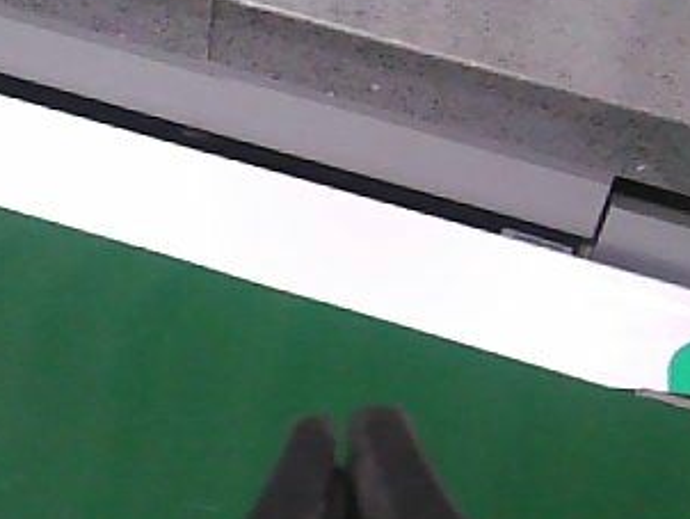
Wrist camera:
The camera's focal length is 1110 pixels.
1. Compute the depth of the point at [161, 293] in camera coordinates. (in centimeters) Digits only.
38.6
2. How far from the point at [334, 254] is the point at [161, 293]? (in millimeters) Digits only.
149
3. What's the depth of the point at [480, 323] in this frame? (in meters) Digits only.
0.499
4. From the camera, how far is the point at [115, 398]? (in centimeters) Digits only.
34.6
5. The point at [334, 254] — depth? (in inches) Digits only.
20.6
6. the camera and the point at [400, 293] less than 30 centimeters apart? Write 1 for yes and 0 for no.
0
